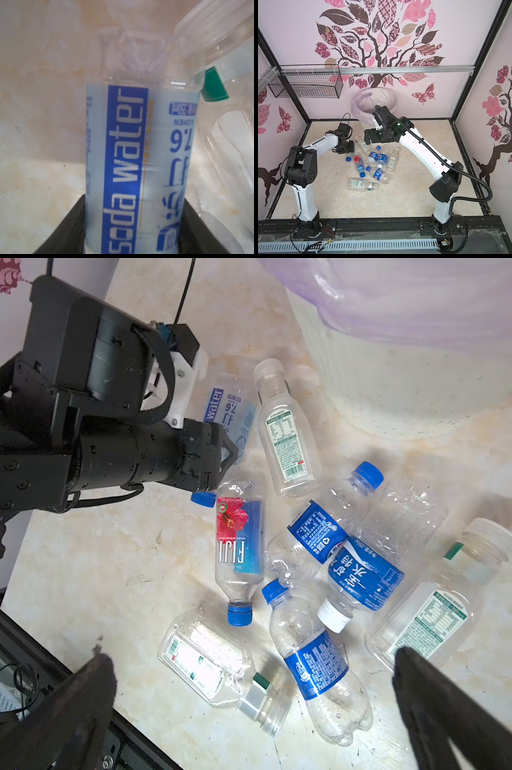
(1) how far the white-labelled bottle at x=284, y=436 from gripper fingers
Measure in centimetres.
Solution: The fingertips are 26.2 centimetres from the white-labelled bottle at x=284, y=436.
